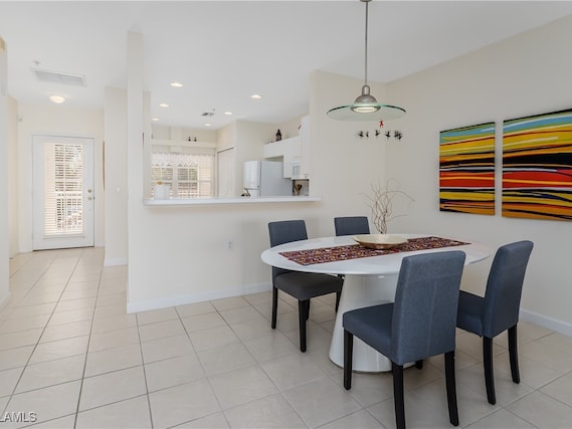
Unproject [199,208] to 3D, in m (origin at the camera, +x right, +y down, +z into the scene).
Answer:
(-0.87, -0.06, 3.47)

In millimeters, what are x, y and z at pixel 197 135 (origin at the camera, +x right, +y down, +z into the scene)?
(-2028, -1820, 7882)

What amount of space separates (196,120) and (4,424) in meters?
5.95

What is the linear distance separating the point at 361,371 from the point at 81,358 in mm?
1871

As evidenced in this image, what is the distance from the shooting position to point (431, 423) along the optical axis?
171 centimetres

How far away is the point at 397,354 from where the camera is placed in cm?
156

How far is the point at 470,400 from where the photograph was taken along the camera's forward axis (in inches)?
74.5

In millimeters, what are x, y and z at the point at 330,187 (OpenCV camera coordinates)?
(528, -324, 4094)

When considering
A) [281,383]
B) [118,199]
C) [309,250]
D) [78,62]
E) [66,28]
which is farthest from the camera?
[118,199]

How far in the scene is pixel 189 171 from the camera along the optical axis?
309 inches

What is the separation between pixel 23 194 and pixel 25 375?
16.1 ft

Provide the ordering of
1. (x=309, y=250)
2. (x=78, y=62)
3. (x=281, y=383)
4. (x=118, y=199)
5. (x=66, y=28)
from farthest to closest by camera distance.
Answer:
(x=118, y=199), (x=78, y=62), (x=66, y=28), (x=309, y=250), (x=281, y=383)

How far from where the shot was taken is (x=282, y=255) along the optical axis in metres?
2.27

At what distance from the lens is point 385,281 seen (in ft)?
7.40

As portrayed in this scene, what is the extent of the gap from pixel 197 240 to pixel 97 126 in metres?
4.13

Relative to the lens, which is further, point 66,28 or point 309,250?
point 66,28

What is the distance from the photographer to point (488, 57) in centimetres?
324

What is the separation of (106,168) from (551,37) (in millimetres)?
5285

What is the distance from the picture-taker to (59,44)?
3.33 meters

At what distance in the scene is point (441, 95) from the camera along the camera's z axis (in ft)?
12.2

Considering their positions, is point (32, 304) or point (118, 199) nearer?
point (32, 304)

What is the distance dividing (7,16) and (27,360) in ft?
8.86

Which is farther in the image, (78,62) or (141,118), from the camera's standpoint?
(78,62)
